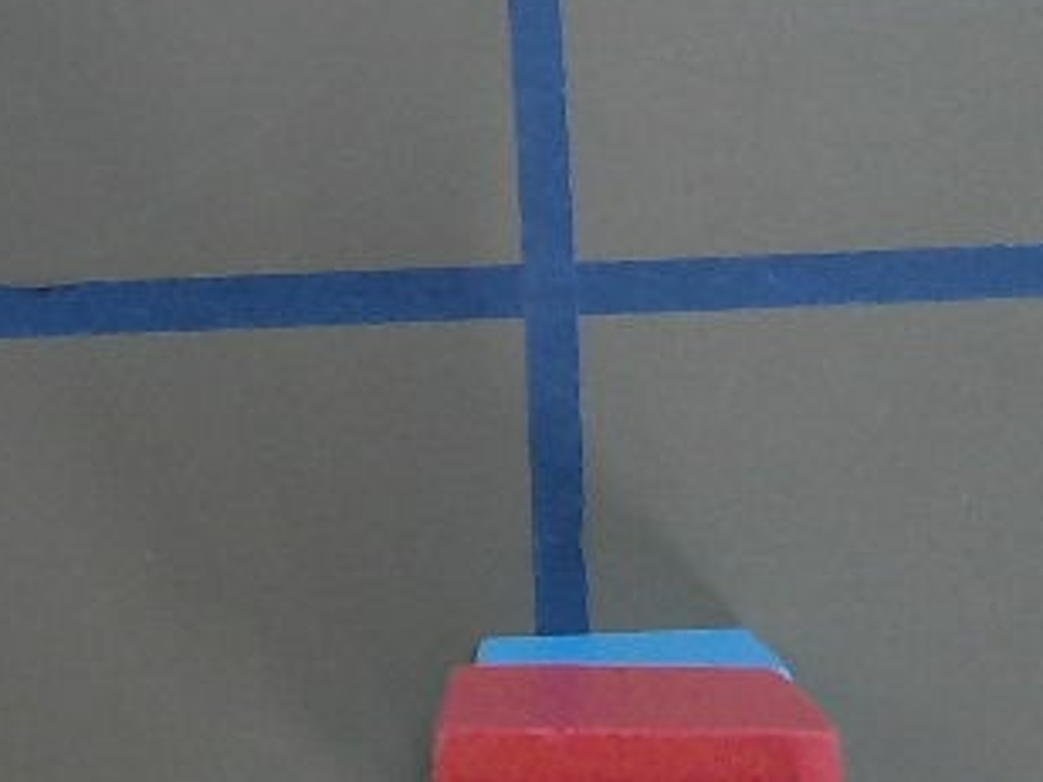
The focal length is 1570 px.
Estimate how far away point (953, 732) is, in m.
0.287
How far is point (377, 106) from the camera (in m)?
0.299
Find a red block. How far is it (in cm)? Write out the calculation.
Pixel: (529, 732)
Edges: (438, 731), (834, 735)
Span in the image = sqrt((834 - 438)^2 + (735 - 731)^2) = 396 px
Physical span ≈ 5.2 cm
Depth = focal length * physical span / span in the image = 1570 * 5.2 / 396 = 20.6 cm
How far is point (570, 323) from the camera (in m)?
0.294
